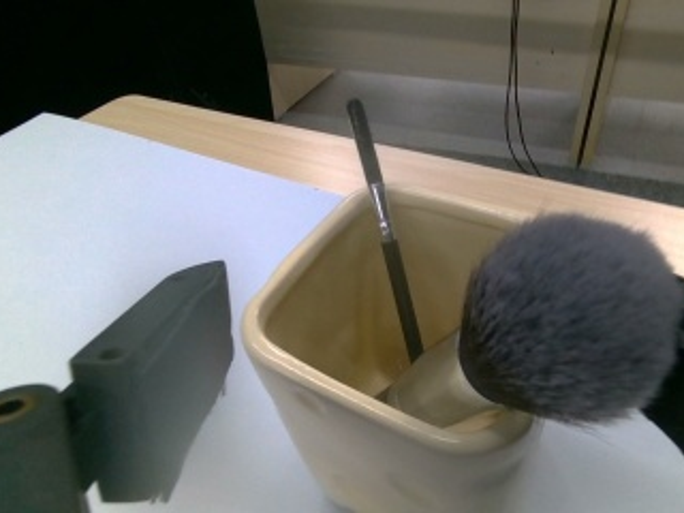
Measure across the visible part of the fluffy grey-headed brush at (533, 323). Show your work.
Real size ≈ 3.2 cm
Edges: (532, 221), (535, 413)
Size in the image = √((535 − 532)² + (413 − 221)²) = 192 px
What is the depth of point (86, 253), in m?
0.334
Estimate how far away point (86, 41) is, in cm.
89.5
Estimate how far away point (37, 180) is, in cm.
41.8
